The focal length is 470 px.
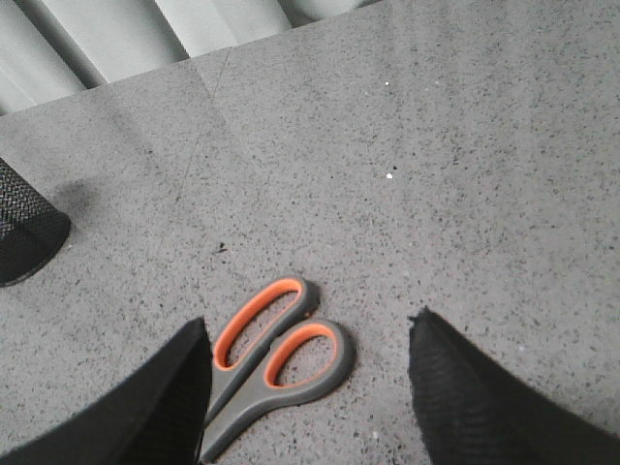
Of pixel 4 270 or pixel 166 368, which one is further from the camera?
pixel 4 270

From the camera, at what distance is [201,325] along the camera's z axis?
0.108 m

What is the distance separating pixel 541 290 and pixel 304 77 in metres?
0.299

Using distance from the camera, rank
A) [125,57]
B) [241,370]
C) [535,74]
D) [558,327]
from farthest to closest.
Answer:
[125,57] > [535,74] > [241,370] > [558,327]

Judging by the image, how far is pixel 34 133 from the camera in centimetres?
58.3

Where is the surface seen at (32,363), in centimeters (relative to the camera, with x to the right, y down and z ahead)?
(-19.3, 9.7, 32.8)

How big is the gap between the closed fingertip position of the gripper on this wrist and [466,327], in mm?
144

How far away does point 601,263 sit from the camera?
0.236 metres

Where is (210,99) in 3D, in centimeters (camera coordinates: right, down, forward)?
(-10.5, -12.6, 48.6)

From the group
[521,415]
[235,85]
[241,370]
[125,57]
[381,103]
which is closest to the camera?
[521,415]

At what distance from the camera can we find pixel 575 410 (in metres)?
0.199

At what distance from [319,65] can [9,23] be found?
1.243 feet

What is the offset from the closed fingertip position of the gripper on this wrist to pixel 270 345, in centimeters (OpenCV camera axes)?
(-2.4, 3.6, 14.3)

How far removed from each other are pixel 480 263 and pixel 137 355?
21.5 cm

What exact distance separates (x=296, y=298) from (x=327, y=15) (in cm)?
39.2

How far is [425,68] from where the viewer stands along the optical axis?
1.286 feet

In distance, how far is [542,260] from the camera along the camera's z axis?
0.247 meters

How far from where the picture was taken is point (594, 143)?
0.284 meters

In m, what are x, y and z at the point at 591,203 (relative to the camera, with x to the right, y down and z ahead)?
(0.150, -0.010, 0.259)

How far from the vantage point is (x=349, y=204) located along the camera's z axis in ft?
1.054

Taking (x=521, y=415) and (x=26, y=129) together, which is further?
(x=26, y=129)

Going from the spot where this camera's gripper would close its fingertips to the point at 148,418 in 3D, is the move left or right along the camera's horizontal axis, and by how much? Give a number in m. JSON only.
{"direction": "left", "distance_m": 0.026}

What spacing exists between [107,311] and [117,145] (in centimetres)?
21.6

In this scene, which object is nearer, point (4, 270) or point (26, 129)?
point (4, 270)

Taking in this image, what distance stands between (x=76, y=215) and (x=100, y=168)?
0.207 feet

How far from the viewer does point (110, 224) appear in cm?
40.4

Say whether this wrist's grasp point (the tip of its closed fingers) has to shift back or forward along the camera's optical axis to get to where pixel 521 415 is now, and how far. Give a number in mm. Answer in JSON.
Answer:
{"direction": "back", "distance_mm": 46}
